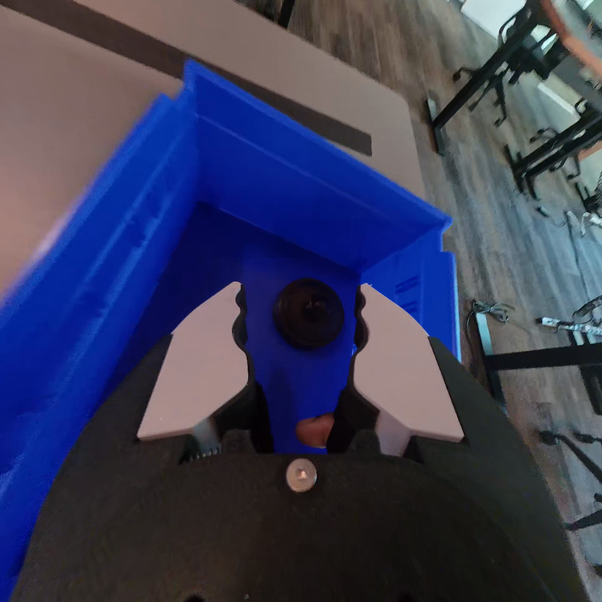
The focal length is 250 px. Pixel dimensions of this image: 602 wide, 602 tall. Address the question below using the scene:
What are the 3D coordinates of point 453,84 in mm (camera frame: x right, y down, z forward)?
(1459, -2066, 2410)

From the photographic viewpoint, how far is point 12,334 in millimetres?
87

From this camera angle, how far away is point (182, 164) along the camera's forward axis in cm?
17.4

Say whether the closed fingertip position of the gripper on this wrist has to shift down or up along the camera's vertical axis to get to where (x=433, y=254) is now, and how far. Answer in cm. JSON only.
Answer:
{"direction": "up", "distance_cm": 2.9}

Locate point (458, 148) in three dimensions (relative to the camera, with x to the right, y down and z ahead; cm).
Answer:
(127.4, -123.3, 204.6)

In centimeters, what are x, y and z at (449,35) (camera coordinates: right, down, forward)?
(161.7, -289.7, 275.7)

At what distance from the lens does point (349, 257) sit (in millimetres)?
268

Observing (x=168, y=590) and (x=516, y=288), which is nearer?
(x=168, y=590)

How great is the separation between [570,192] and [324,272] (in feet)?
13.187

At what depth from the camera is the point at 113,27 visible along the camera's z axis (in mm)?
256

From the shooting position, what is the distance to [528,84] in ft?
11.086

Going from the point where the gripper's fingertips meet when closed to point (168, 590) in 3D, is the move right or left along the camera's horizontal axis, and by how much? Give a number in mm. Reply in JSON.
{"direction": "left", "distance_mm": 18}

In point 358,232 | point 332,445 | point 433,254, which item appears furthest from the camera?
point 358,232

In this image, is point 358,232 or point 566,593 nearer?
point 566,593

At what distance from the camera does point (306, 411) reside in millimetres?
215

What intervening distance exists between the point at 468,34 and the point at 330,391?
4.751 metres

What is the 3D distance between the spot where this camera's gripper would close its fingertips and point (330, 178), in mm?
102

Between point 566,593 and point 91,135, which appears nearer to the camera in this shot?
point 566,593

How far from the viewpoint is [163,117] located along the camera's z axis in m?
0.134

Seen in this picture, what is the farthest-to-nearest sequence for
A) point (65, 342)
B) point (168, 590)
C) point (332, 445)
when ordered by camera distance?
1. point (332, 445)
2. point (65, 342)
3. point (168, 590)

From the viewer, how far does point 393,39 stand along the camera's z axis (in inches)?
85.52

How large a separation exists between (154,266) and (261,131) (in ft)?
0.392

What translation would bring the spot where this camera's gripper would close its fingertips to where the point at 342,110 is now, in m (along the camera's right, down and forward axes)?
(0.063, -0.273, 0.227)

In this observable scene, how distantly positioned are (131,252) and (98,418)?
0.110 metres

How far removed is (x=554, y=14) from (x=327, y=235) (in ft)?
6.690

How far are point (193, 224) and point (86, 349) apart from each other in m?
0.135

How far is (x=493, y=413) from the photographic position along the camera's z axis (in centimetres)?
6.6
